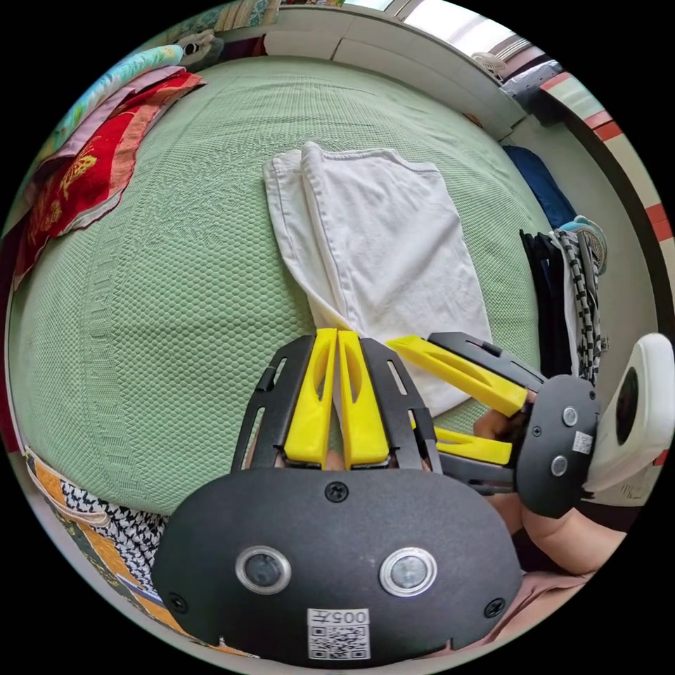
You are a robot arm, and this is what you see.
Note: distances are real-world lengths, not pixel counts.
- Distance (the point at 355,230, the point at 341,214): 1 inch
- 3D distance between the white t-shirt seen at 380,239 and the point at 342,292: 4 inches
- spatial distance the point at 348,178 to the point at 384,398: 11 inches
